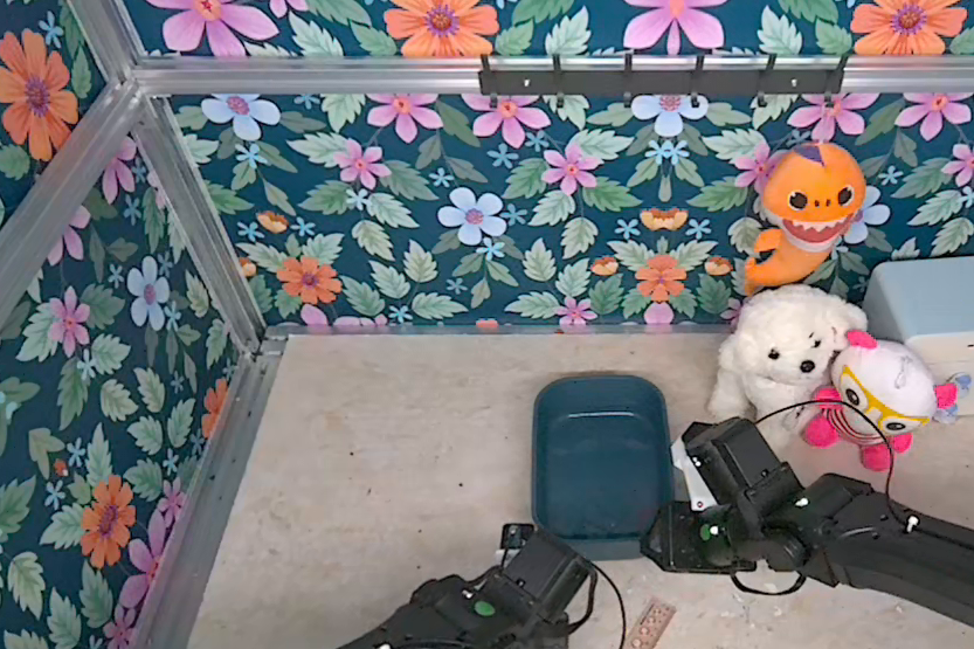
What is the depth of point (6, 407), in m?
0.801
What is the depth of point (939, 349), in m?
1.021
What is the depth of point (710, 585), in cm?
98.6
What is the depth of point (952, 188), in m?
1.094
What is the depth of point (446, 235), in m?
1.145
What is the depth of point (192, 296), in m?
1.133
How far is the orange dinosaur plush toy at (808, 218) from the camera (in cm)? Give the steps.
Edges: (763, 210), (852, 225)
Physical span ≈ 10.5 cm
Apparent span = sqrt((852 - 763)^2 + (225 - 210)^2) = 90 px
Focal length ≈ 860 px
Distance from the camera = focal length * physical span / apparent span = 860 * 10.5 / 90 = 100.3 cm
